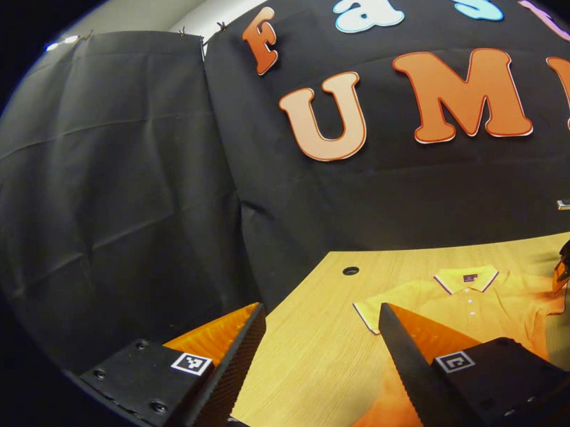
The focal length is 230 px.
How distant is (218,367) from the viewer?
0.247ft

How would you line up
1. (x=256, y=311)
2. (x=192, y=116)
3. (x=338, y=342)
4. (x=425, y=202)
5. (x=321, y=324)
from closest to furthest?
(x=256, y=311)
(x=338, y=342)
(x=321, y=324)
(x=425, y=202)
(x=192, y=116)

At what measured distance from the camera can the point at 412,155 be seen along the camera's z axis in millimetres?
569

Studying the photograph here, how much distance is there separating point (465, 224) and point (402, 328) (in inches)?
26.02

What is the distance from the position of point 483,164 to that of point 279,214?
742 millimetres

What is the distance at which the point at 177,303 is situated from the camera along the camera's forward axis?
69.6 centimetres

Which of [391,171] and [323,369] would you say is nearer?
[323,369]

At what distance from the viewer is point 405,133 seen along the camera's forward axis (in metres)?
0.551

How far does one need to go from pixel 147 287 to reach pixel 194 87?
2.980 ft

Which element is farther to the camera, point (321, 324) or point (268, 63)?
point (268, 63)

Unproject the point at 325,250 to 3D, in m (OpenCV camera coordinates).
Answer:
(0.162, 0.169, 0.887)

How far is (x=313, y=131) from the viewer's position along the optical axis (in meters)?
0.718

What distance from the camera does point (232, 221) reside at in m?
0.917

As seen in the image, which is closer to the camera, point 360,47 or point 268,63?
point 360,47

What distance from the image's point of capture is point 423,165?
1.840ft

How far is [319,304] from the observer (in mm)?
560

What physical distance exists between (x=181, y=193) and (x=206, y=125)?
34.6 cm

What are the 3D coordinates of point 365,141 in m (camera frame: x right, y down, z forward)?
(0.244, -0.256, 0.636)

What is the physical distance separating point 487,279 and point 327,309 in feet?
1.392

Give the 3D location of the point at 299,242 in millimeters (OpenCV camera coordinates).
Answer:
(57, 130, 882)

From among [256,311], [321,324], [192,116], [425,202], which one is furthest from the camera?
[192,116]

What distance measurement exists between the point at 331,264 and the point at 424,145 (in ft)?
1.781

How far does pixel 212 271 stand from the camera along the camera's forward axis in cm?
82.2
